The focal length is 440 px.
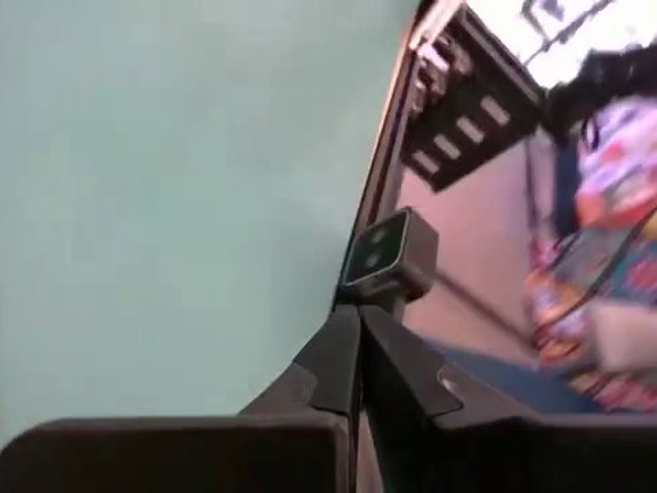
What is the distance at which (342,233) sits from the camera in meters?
0.310

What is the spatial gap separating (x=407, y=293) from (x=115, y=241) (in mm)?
148

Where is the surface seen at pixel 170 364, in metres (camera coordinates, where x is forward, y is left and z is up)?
(0.195, 0.071, -0.053)

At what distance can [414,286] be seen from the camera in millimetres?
232

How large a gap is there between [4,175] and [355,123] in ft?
0.871

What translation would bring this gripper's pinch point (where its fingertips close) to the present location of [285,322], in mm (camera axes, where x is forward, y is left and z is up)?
(135, 31, -22)

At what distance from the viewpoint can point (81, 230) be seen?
0.196m

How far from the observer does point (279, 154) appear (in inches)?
12.01

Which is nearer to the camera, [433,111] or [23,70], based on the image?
[23,70]

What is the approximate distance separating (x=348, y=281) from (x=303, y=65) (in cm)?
21.0

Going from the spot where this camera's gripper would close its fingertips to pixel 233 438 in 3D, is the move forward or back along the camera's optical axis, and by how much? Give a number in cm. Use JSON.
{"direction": "back", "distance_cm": 7.5}

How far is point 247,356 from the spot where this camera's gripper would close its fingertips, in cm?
12.6

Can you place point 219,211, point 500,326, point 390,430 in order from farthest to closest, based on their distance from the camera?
point 500,326, point 219,211, point 390,430

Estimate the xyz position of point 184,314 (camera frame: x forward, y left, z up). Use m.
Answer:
(0.210, 0.069, -0.032)

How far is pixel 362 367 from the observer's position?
0.299 ft

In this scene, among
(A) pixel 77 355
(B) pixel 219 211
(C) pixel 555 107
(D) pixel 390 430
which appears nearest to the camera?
(D) pixel 390 430

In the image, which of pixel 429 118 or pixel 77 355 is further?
pixel 429 118

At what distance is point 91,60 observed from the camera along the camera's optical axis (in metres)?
0.240

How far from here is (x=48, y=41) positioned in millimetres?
229

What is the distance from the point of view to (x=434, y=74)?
0.631m

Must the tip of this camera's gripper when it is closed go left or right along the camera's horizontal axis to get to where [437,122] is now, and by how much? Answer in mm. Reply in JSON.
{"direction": "right", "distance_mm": 159}

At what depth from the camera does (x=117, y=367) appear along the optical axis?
18.1 cm

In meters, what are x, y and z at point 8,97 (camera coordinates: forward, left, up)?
(0.202, 0.150, 0.069)

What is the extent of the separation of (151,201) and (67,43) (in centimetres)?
10.2

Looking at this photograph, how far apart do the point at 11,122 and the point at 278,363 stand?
0.171m

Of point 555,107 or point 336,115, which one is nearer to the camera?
point 336,115

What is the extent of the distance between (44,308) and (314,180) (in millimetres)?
190
